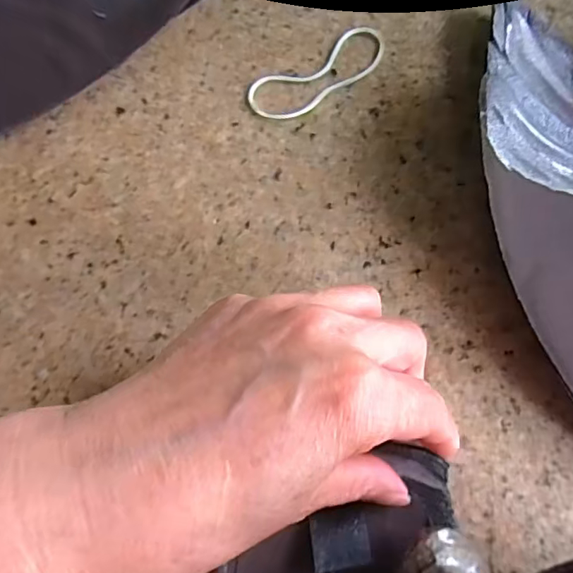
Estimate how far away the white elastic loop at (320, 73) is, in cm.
22.1
